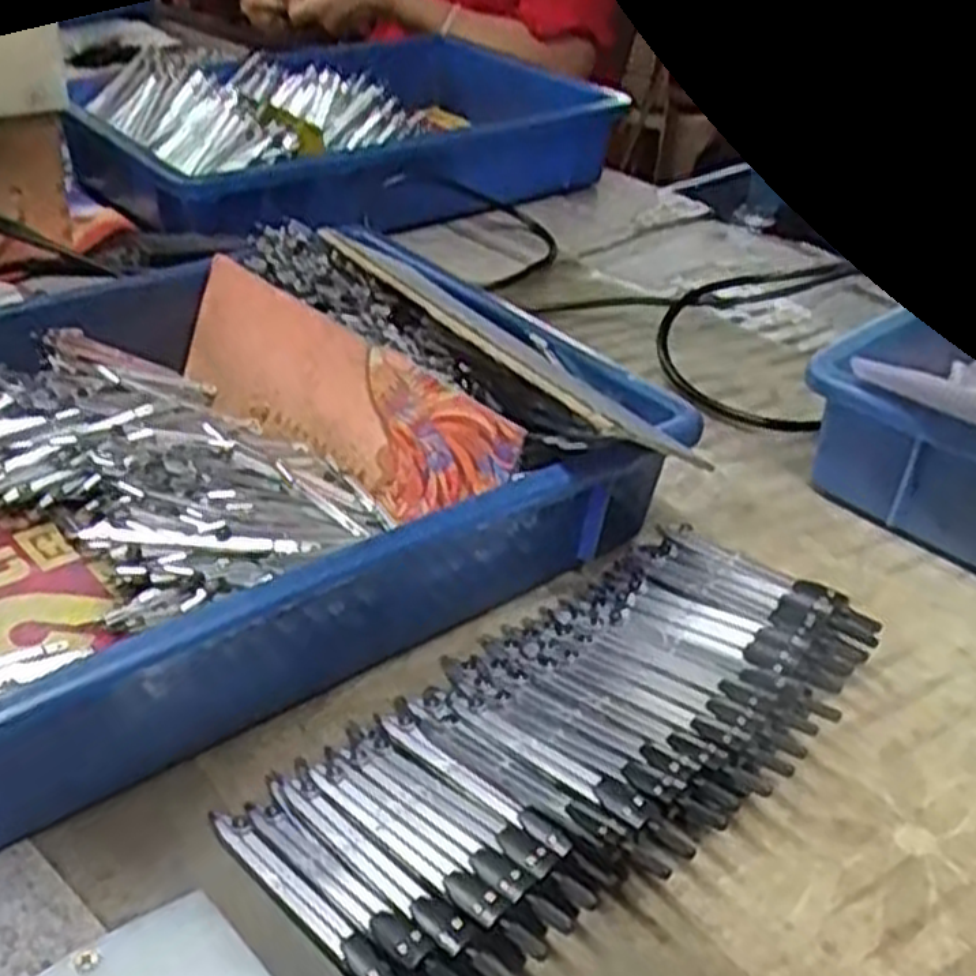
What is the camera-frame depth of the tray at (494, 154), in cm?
87.6
